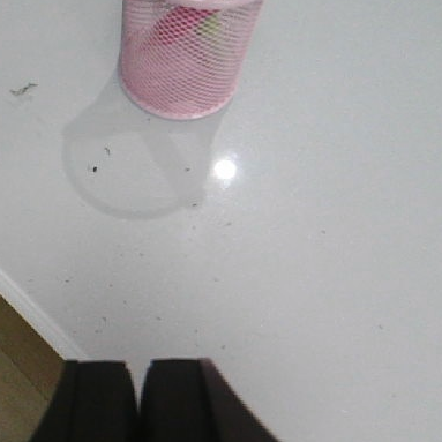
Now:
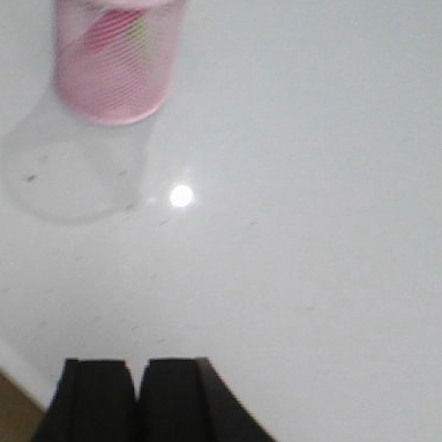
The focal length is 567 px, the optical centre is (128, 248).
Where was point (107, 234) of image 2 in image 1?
[167, 233]
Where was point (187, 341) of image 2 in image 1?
[241, 347]
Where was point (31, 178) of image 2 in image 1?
[94, 169]
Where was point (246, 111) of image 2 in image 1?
[317, 108]
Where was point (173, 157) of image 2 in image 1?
[238, 155]
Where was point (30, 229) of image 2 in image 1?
[91, 223]
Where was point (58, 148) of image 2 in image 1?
[121, 140]
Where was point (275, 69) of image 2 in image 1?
[351, 63]
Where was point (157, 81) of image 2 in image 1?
[228, 76]
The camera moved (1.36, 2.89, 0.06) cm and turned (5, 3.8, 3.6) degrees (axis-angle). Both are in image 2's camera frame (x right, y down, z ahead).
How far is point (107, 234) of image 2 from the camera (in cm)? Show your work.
In image 1: (167, 233)
Lens distortion: small
Without the rotation = (167, 233) rotated by (-5, -3.8, -3.6) degrees = (130, 281)
Disparity in y = 281 − 234 = 47 px
Pixels from centre = 281 − 248 = 33 px
Depth = (focal length × move down − pixels from centre × move ahead) ÷ disparity = (567 × 2.89 − 33 × 0.06) ÷ 47 = (1638.63 − 1.98) ÷ 47 = 1636.65 ÷ 47 = 34.8 cm
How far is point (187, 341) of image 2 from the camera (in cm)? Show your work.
In image 1: (241, 347)
Lens distortion: small
Without the rotation = (241, 347) rotated by (-5, -3.8, -3.6) degrees = (212, 391)
Disparity in y = 391 − 341 = 50 px
Pixels from centre = 391 − 248 = 143 px
Depth = (focal length × move down − pixels from centre × move ahead) ÷ disparity = (567 × 2.89 − 143 × 0.06) ÷ 50 = (1638.63 − 8.58) ÷ 50 = 1630.05 ÷ 50 = 32.6 cm
